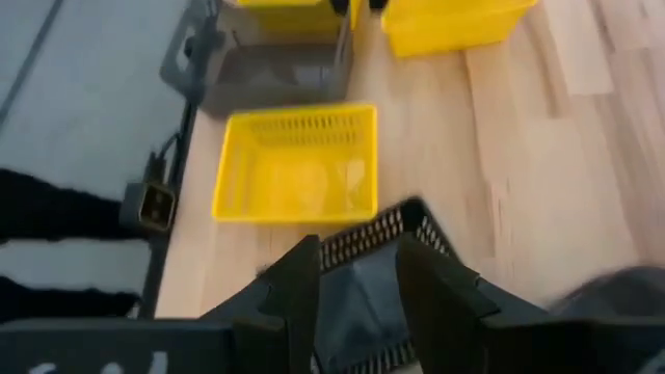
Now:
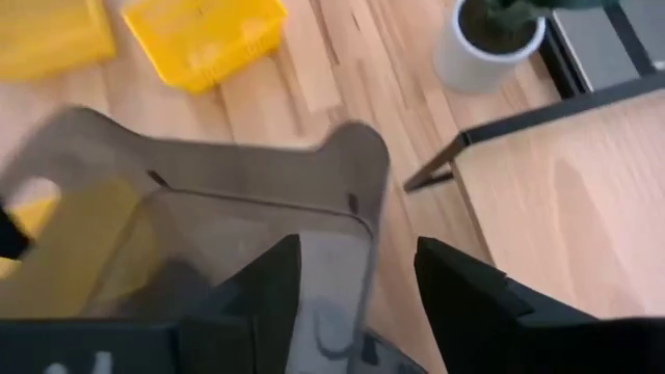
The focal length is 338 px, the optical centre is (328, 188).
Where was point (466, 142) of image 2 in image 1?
out of view
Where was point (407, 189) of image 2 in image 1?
out of view
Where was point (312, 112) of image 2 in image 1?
[571, 96]
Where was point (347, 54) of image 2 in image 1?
[627, 43]
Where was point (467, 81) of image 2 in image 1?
out of view
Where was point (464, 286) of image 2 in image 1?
on the gripper
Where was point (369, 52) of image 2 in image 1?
[659, 43]
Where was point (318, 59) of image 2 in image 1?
[586, 45]
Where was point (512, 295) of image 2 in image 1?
on the gripper
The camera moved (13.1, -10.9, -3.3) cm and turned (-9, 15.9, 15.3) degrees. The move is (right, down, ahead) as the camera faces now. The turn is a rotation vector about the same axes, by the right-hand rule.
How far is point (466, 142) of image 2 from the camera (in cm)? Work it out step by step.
Match in image 1: out of view, so can't triangulate
Depth by eye: about 21.1 cm
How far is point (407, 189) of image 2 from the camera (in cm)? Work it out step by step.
Match in image 1: out of view, so can't triangulate
Depth by eye: about 37.5 cm
